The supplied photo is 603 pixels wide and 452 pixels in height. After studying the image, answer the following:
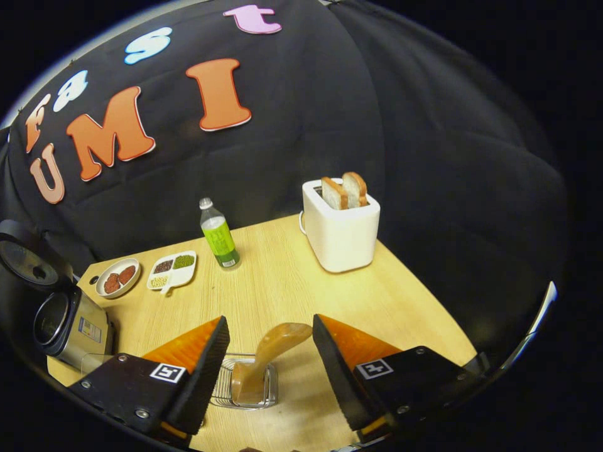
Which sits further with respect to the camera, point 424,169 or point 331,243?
point 424,169

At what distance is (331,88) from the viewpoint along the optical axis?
0.543 m

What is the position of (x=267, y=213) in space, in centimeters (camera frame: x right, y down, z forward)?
(-12.4, -5.2, 73.7)

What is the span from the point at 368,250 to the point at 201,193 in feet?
1.835

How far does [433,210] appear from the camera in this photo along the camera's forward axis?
2.028 feet

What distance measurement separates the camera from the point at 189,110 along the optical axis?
0.453 m

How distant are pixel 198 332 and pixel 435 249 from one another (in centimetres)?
81.3

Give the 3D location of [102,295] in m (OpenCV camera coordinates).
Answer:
(-0.609, 0.253, 0.353)

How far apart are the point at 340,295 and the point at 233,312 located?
0.222 meters

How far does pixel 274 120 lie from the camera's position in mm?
564

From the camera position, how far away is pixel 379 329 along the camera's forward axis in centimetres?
29.5

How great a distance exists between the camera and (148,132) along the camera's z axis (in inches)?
17.10

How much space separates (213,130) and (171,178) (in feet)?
0.771

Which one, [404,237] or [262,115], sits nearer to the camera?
[262,115]

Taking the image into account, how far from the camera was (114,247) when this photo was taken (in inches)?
22.92

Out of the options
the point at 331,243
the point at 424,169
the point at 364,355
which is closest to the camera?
the point at 364,355

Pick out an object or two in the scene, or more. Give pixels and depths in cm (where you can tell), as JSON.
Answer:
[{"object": "white toaster", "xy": [341, 229], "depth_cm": 37.0}, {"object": "divided tray", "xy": [171, 270], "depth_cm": 47.9}, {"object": "small round dish", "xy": [116, 278], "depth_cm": 43.9}, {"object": "rice cooker", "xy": [64, 323]}, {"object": "wire chopstick holder", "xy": [271, 387]}, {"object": "green bottle", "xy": [218, 235], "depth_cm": 43.4}]

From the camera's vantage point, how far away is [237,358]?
0.253m
